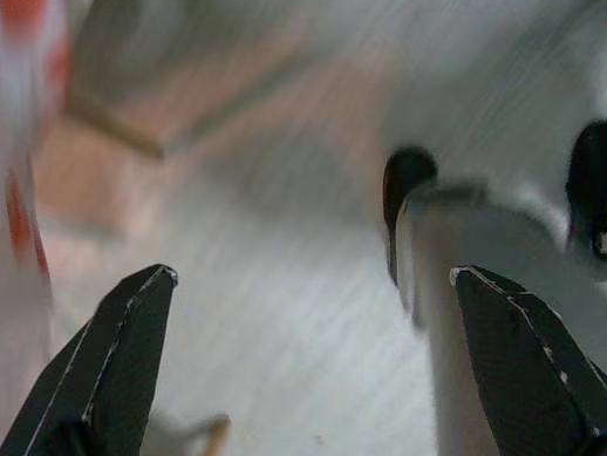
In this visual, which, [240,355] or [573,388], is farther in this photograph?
[240,355]

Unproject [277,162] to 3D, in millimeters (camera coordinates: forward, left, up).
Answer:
(612, 34, 84)

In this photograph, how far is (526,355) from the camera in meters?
0.09

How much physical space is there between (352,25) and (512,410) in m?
0.56

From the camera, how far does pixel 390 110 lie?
0.59 m

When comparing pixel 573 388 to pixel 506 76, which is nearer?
pixel 573 388

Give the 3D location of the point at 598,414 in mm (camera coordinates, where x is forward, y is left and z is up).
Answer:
(70, -42, -27)

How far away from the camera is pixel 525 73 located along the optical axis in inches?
22.26

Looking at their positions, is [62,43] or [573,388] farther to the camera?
[62,43]

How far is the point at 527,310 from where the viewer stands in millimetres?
88

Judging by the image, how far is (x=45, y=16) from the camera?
0.17m

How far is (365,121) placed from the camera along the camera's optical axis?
0.59 metres

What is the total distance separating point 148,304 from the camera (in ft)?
0.30

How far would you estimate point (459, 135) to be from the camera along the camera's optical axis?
0.58 meters

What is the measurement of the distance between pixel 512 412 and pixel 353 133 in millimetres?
527

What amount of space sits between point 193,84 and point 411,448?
569 mm

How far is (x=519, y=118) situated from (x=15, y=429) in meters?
0.61
